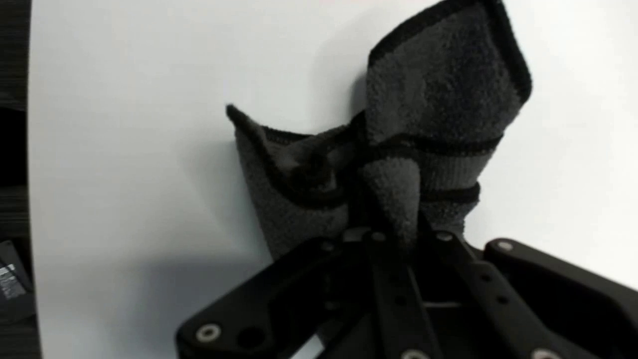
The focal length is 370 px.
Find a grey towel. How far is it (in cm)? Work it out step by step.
Position in the image: (386, 170)
Edge pixels: (251, 195), (530, 88)
Size in the image = sqrt((530 - 251)^2 + (195 - 88)^2) = 299 px
Actual size ≈ 11.3 cm
Depth = focal length * actual size / size in the image = 370 * 11.3 / 299 = 14.0 cm
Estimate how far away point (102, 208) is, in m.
0.18
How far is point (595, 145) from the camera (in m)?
0.18
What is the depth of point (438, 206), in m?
0.15
